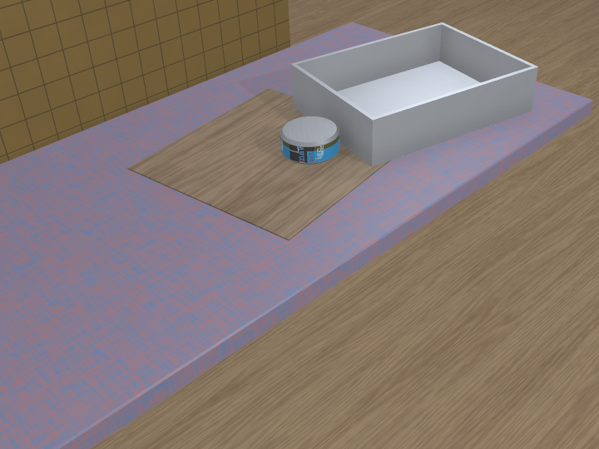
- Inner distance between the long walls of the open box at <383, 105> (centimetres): 21.0
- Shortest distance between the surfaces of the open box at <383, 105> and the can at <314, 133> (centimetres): 0.5
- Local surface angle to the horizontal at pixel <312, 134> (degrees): 0
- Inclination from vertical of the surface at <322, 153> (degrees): 0
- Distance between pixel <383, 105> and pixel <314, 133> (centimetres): 17.5
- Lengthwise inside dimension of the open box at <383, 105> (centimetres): 28.1
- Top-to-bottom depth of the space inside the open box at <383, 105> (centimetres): 6.6
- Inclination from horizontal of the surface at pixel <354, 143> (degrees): 90
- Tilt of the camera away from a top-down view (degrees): 54
